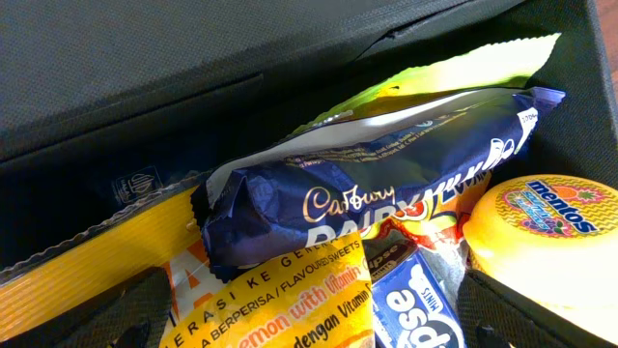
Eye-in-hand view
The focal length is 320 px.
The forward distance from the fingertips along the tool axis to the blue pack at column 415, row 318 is 0.022 m.
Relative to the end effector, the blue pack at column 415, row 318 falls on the right.
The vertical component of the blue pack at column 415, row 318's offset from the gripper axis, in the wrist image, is 0.041 m down.
